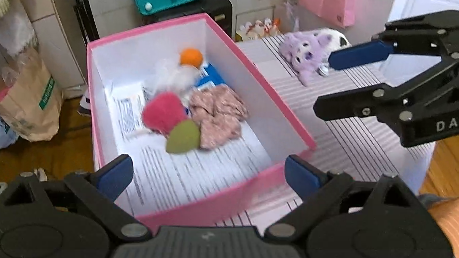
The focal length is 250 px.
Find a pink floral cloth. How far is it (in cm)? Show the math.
Location: (216, 109)
Endpoints: (195, 122), (246, 107)
Size in pixels = √((246 − 195)² + (122 − 107)²) = 53 px
Real size ≈ 7.9 cm
Depth = focal length × real size / size in pixels = 250 × 7.9 / 53 = 37.3 cm
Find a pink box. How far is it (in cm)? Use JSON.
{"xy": [120, 58], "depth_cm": 39.8}
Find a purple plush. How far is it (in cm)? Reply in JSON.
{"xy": [302, 49], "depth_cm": 44.5}
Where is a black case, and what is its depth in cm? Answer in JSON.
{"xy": [216, 5], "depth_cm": 95.6}
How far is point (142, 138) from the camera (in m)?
0.37
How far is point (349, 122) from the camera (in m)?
0.38
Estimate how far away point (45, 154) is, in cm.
108.0
